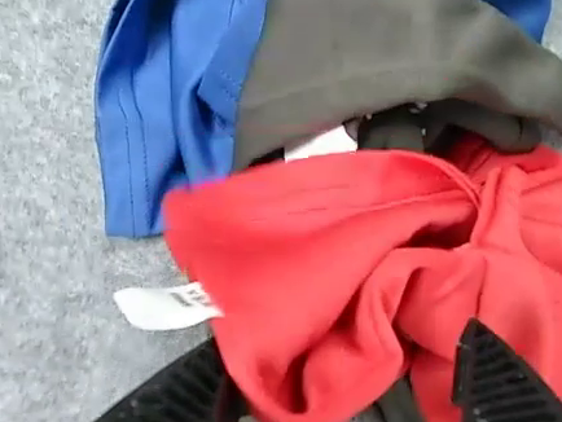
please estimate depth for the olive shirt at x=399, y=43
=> 16.7 centimetres
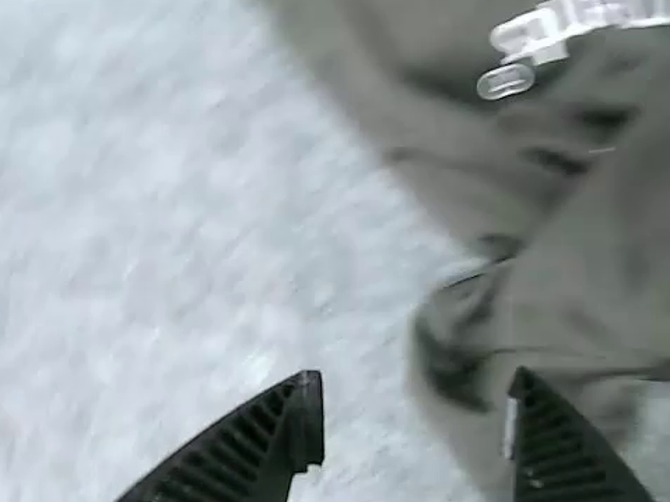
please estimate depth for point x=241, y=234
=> 26.8 centimetres
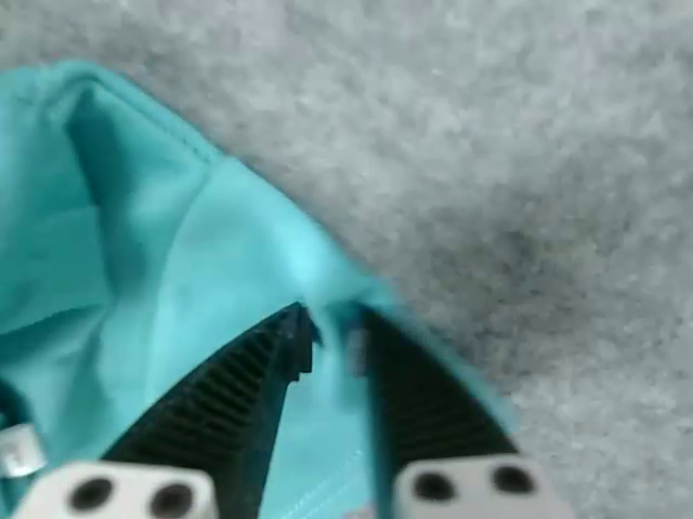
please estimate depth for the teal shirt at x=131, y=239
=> 11.5 centimetres
